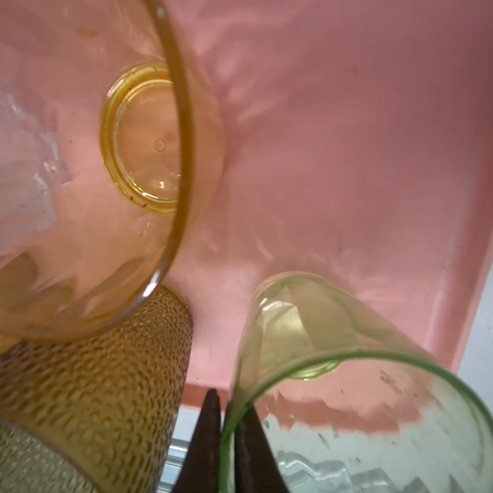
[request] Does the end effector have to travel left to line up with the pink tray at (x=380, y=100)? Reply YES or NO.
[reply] NO
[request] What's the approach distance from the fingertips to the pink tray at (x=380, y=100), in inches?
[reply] 2.7
